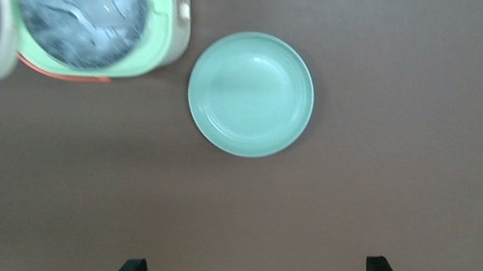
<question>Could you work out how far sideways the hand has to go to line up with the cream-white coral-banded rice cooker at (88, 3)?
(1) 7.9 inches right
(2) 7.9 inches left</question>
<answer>(2)</answer>
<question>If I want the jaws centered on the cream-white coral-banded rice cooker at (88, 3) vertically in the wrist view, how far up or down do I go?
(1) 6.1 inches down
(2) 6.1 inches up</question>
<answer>(2)</answer>
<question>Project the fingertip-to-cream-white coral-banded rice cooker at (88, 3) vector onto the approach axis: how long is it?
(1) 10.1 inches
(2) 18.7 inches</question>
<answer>(1)</answer>
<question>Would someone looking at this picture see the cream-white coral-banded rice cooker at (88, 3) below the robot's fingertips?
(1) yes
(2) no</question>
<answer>(2)</answer>
